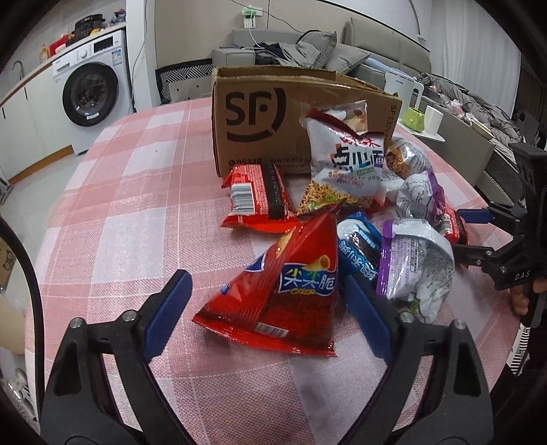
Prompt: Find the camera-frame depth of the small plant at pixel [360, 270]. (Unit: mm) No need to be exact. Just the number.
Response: not in frame

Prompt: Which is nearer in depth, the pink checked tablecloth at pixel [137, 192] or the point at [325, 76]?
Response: pink checked tablecloth at pixel [137, 192]

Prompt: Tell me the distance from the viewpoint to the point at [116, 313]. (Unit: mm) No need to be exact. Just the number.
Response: 116

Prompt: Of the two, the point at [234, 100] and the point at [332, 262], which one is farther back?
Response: point at [234, 100]

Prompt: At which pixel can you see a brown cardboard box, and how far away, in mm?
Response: [260, 113], 173 millimetres

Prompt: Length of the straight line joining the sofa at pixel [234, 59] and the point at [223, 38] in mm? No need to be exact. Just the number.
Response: 814

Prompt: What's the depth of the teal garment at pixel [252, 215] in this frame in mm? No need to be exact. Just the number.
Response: not in the image

